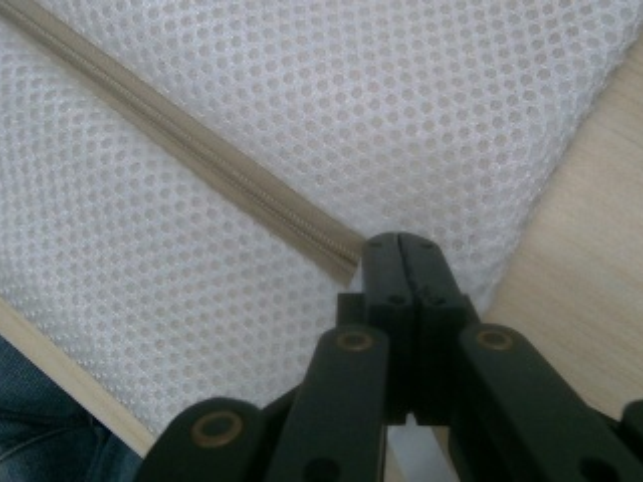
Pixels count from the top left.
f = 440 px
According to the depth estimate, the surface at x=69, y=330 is 134 millimeters from the camera.
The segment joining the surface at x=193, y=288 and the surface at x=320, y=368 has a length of 72 millimeters.
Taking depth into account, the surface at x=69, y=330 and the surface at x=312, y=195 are 83 millimeters apart.
